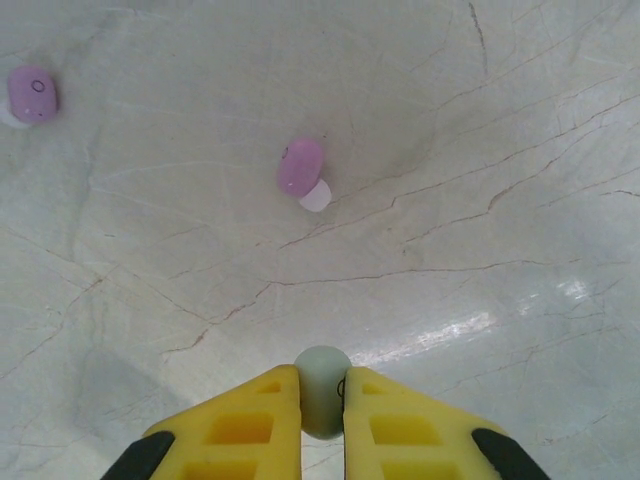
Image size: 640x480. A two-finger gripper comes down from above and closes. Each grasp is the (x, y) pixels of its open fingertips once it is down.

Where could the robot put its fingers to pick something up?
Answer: [[256, 186], [356, 167]]

